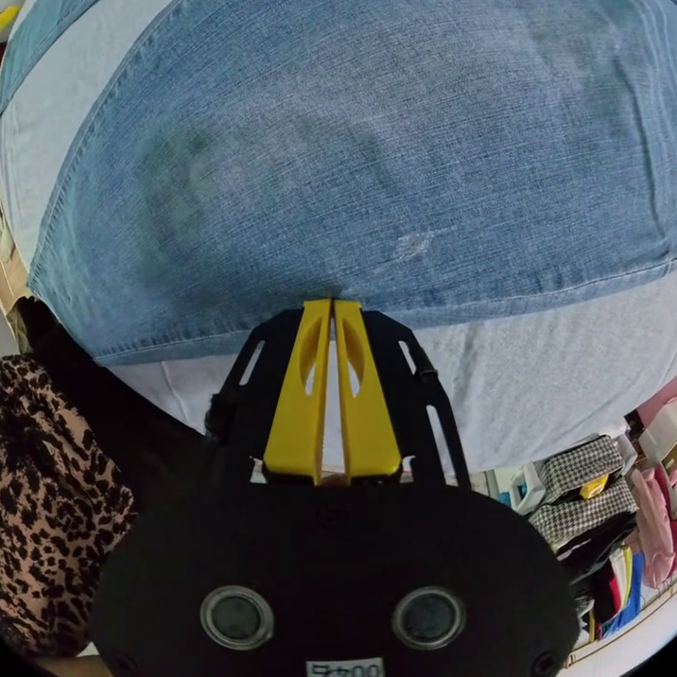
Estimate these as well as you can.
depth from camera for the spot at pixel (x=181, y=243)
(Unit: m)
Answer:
0.188 m
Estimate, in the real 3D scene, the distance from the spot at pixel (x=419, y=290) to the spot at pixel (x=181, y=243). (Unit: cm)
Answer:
19.3 cm
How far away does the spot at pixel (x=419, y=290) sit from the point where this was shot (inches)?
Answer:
7.0 in
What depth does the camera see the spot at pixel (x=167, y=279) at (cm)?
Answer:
21.1 cm
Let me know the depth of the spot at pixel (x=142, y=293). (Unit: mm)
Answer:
226 mm
